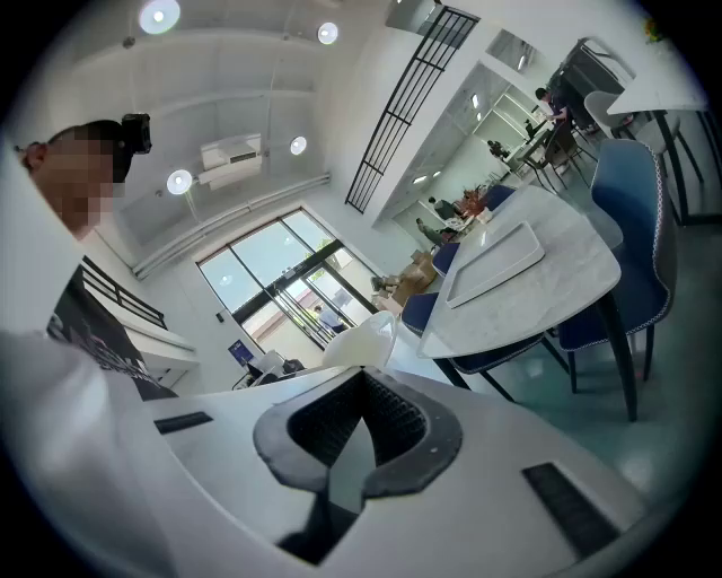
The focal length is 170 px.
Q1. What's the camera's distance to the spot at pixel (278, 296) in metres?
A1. 3.68

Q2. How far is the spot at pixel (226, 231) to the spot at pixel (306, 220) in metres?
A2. 2.30

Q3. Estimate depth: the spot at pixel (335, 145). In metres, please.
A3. 4.18

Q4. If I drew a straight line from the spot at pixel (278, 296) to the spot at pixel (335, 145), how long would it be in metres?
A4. 4.58

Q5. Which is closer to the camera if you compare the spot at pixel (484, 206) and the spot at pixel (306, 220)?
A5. spot at pixel (484, 206)

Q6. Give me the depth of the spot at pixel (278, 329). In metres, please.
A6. 3.41

